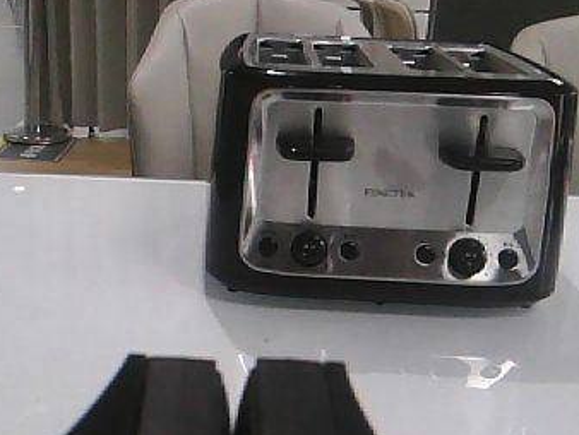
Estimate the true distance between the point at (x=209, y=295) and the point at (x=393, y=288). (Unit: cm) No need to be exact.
14 cm

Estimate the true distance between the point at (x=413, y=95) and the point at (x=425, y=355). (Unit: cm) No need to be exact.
18 cm

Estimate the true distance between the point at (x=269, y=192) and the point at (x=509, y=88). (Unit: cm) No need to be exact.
18 cm

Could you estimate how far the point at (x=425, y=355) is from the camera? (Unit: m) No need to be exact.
0.58 m

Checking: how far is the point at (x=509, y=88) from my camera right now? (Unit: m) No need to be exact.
0.60 m

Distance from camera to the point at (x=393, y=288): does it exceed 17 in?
yes

